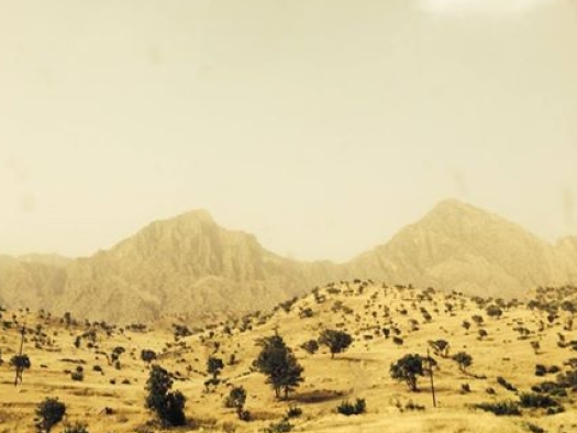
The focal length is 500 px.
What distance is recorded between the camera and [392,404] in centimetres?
4367

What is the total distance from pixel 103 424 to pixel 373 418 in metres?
22.2

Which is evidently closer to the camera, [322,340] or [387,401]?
[387,401]

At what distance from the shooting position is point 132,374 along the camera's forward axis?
67.9m

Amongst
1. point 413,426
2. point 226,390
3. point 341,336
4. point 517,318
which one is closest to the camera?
point 413,426

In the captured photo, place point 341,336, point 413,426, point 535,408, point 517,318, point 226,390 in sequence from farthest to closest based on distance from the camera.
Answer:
point 517,318 > point 341,336 > point 226,390 > point 535,408 > point 413,426

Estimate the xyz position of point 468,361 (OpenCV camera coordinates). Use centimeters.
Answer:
(1998, 1613, 5749)

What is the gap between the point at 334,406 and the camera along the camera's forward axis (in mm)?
45972

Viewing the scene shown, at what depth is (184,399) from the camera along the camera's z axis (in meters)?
45.2

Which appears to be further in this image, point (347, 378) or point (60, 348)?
point (60, 348)

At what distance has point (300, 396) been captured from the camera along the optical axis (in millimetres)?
51267

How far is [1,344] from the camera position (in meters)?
70.0

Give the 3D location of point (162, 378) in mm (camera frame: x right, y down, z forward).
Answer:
(-12208, 15627, 47226)

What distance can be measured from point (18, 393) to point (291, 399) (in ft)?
87.1

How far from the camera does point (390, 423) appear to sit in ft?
110

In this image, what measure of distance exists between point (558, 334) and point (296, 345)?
3523 cm

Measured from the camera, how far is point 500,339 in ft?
226

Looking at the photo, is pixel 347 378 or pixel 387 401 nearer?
pixel 387 401

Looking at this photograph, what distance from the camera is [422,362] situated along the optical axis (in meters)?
56.0

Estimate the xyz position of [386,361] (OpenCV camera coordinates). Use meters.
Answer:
(11.82, 17.66, 62.09)

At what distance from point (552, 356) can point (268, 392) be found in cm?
3271

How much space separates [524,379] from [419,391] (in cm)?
1223

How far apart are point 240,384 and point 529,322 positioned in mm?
44744
